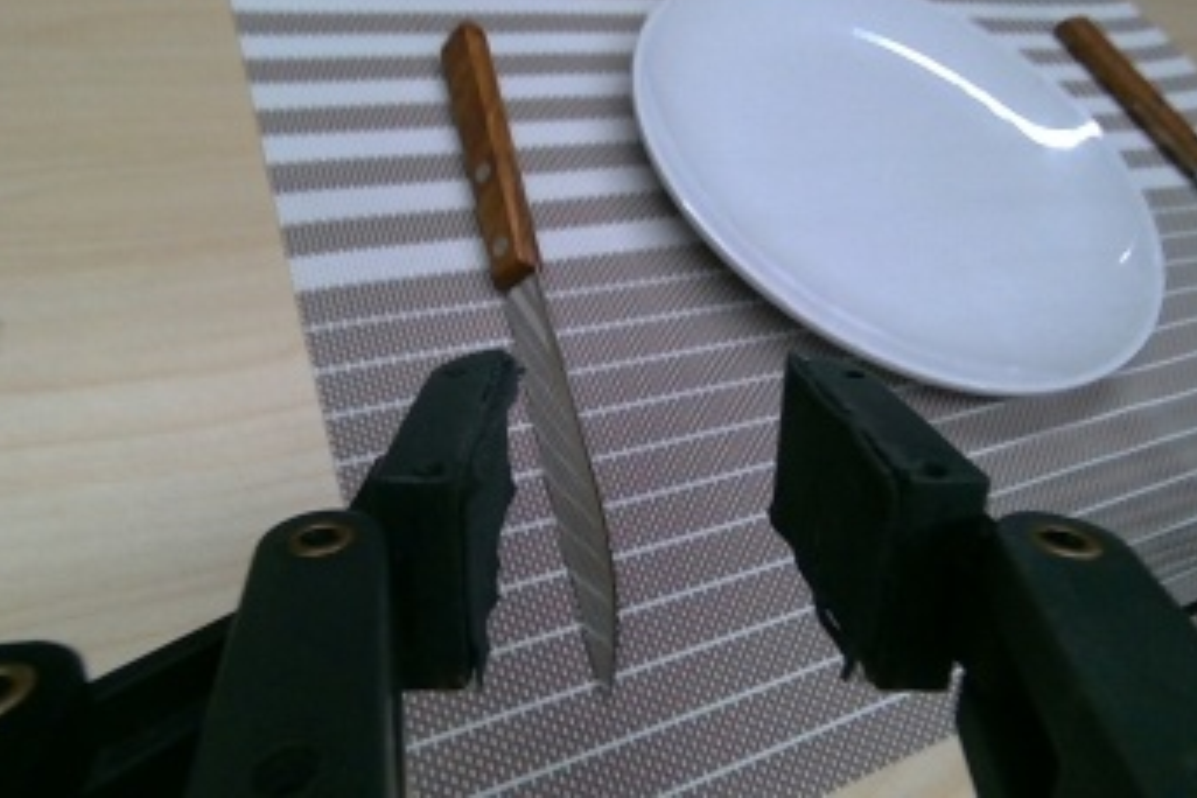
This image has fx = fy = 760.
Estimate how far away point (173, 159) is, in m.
0.21
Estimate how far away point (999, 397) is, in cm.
24.0
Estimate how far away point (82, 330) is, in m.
0.18
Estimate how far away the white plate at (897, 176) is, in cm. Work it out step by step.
True size: about 19.6 cm
Opposite edges: (645, 25), (1146, 333)
Apparent size = sqrt((1146 - 645)^2 + (333 - 25)^2) = 588 px
Distance from the camera = focal length * true size / apparent size = 760 * 19.6 / 588 = 25.3 cm
